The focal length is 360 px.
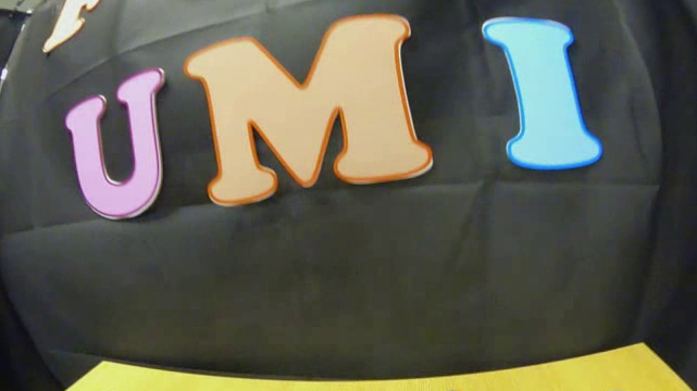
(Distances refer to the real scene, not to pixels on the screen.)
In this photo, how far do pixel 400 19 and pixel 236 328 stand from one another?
1.999 ft

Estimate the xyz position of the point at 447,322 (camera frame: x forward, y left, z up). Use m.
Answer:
(0.470, -0.145, -0.199)

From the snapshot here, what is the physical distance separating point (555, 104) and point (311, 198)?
0.39 meters

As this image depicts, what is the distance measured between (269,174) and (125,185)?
30.3 centimetres

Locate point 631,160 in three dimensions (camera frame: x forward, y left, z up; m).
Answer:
(0.443, -0.441, 0.101)

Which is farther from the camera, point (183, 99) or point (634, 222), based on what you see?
point (183, 99)

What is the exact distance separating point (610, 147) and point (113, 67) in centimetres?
88.6

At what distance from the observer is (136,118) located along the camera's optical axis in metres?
0.57

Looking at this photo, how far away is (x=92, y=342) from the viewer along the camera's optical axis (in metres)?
0.59

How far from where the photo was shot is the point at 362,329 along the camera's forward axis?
0.49 m

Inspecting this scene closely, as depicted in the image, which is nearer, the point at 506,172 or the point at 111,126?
the point at 506,172

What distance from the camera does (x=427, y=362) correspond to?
470 millimetres

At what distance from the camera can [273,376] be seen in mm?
515

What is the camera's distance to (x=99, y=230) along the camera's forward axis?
1.938 feet

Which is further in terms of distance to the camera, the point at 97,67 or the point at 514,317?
the point at 97,67

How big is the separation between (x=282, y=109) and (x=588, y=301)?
1.836 feet

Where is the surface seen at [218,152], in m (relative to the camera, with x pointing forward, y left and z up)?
(0.534, 0.199, 0.085)

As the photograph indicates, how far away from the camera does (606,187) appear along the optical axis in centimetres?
44.7

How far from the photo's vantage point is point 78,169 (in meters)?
0.61

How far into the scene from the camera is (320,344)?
0.51m

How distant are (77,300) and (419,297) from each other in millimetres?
721
